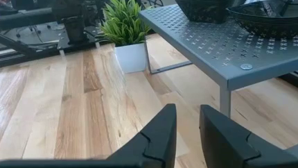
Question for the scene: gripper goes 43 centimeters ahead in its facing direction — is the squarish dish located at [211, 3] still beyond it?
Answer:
No.
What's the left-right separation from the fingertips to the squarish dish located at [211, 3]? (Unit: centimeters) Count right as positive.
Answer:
5.1
